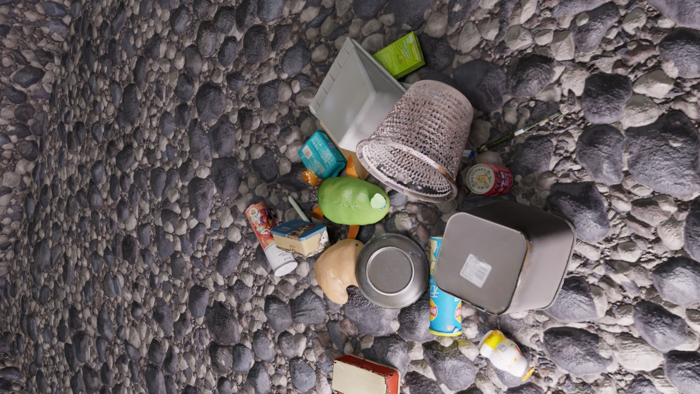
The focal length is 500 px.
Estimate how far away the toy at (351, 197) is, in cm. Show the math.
Opposite edges: (302, 172), (357, 232)
Actual size across the line of sight: about 20.5 cm
Apparent size = sqrt((357 - 302)^2 + (232 - 172)^2) = 81 px
Depth = focal length * actual size / apparent size = 500 * 20.5 / 81 = 126.5 cm
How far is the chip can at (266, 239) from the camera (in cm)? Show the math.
Opposite edges: (254, 203), (288, 273)
Actual size across the line of sight: about 22.3 cm
Apparent size = sqrt((288 - 254)^2 + (273 - 203)^2) = 78 px
Depth = focal length * actual size / apparent size = 500 * 22.3 / 78 = 142.9 cm
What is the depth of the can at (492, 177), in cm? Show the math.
Opposite edges: (465, 179), (513, 179)
Actual size across the line of sight: about 9.6 cm
Apparent size = 513 - 465 = 48 px
Depth = focal length * actual size / apparent size = 500 * 9.6 / 48 = 100.0 cm
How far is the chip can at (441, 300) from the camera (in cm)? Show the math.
Opposite edges: (441, 237), (441, 335)
Actual size across the line of sight: about 21.5 cm
Apparent size = 335 - 237 = 98 px
Depth = focal length * actual size / apparent size = 500 * 21.5 / 98 = 109.7 cm
